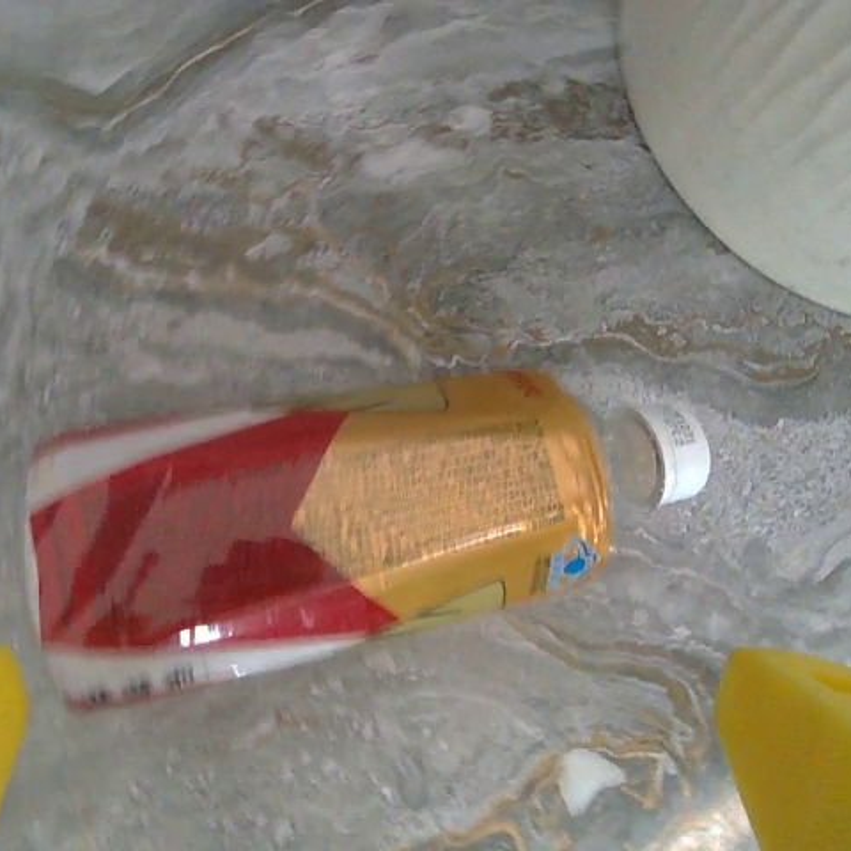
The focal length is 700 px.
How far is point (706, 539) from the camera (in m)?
0.24
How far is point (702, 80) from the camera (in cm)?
23.1
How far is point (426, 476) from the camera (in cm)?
16.7
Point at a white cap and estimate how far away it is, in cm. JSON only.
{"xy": [676, 429], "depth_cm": 19.8}
